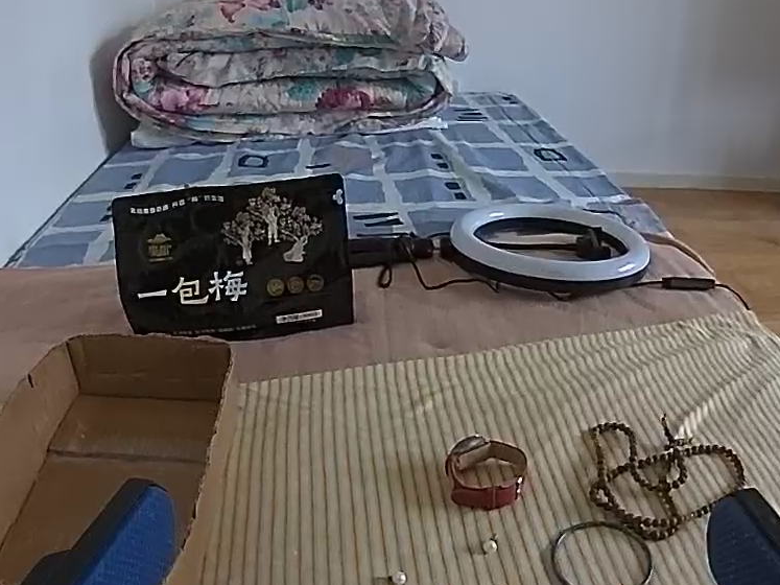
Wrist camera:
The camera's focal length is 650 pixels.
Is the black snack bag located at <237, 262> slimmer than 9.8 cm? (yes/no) no
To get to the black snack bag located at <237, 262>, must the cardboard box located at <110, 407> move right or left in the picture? right
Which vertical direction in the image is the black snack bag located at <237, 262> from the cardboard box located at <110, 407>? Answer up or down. up
